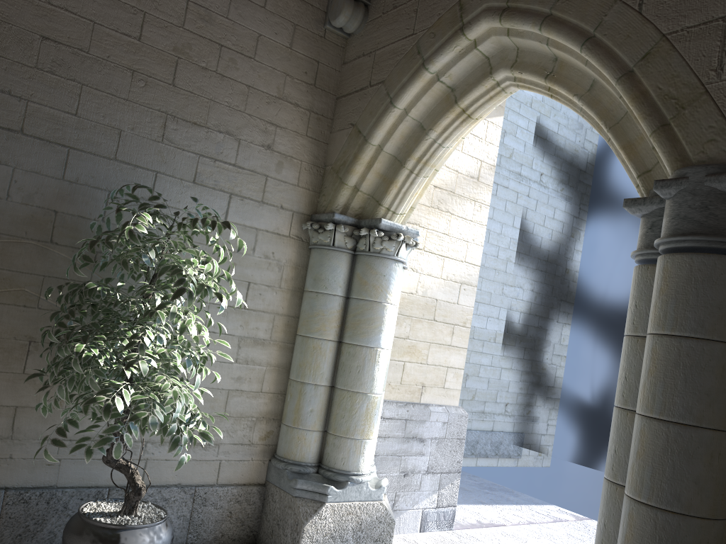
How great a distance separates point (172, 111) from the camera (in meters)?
2.85

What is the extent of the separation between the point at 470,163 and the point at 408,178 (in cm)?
107

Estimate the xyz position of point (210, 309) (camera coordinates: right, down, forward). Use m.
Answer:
(-0.73, 0.04, 3.02)

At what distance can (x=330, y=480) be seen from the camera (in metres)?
3.11

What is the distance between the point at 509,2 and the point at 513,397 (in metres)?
2.75

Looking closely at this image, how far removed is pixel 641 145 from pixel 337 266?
156 cm

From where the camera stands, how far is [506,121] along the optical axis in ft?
23.2

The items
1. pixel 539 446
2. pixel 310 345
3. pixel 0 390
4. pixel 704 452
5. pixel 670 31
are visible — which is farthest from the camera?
pixel 539 446

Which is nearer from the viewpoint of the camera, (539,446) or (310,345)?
(310,345)

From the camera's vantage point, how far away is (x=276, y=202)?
10.5 feet

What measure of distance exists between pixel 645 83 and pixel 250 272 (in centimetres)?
194

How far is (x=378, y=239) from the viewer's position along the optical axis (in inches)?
124

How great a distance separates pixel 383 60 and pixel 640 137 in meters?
1.44

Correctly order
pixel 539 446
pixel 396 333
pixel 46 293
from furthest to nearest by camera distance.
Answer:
1. pixel 539 446
2. pixel 396 333
3. pixel 46 293

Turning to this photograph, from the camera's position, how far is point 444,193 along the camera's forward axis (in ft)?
12.8

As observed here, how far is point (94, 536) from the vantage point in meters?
2.26

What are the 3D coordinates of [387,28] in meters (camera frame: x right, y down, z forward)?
(0.12, -1.35, 3.10)

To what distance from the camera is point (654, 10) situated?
1959 mm

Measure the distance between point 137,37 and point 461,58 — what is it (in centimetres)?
142

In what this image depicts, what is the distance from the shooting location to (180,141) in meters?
2.88

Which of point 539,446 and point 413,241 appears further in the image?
point 539,446

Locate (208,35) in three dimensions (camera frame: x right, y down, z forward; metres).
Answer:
(-0.72, -1.24, 2.94)
